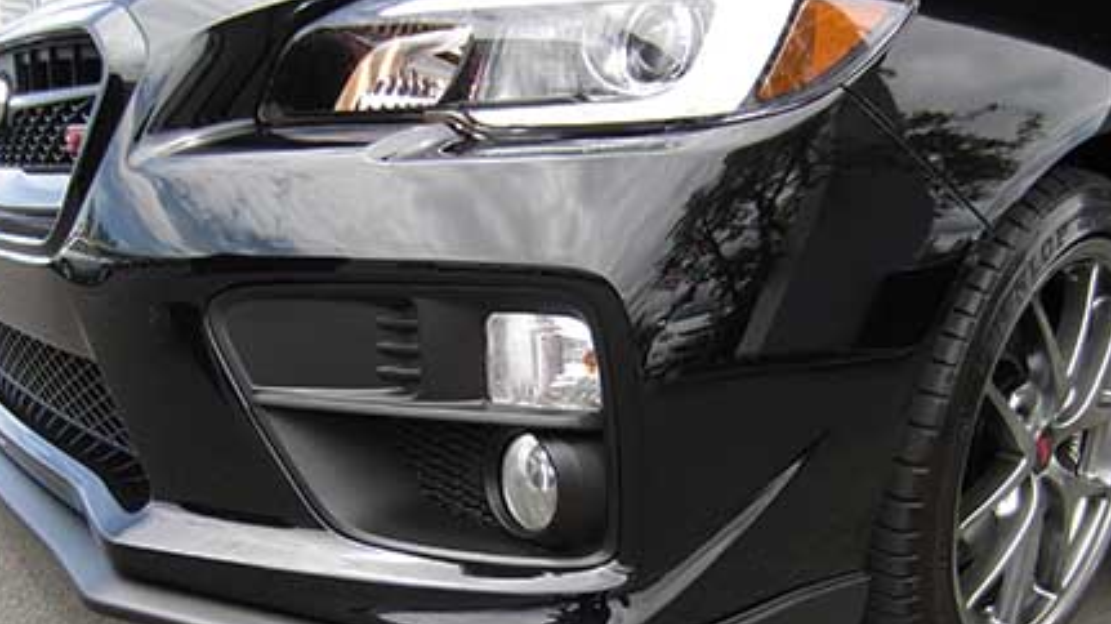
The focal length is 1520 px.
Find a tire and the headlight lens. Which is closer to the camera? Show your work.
Tire: at (988, 449), depth ≈ 192.1 cm
Headlight lens: at (594, 37), depth ≈ 147.3 cm
Compare the depths: 147.3 < 192.1
Closer: headlight lens
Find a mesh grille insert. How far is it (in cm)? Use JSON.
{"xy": [60, 403], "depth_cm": 198.0}
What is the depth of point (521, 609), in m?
1.485
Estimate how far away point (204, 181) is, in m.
1.554
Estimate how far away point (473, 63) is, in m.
1.511
